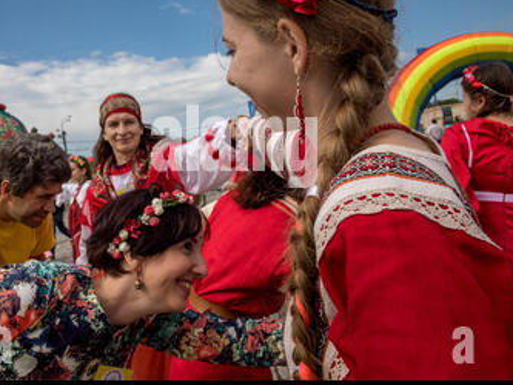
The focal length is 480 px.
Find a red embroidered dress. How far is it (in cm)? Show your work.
Location: (412, 274)
Edge pixels: (356, 157), (458, 376)
Span in pixels = √((458 - 356)² + (376 - 157)²) = 242 px
Physical span ≈ 20.2 cm
Distance = focal length × physical span / span in pixels = 480 × 20.2 / 242 = 40.1 cm
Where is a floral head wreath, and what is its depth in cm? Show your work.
Location: (145, 220)
Edge pixels: (107, 251), (181, 191)
Span in pixels = √((181 - 107)² + (251 - 191)²) = 95 px
Physical span ≈ 16.3 cm
Distance = focal length × physical span / span in pixels = 480 × 16.3 / 95 = 82.4 cm
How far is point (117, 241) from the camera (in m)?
0.819
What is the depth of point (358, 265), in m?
0.409
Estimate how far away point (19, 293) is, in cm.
70.4
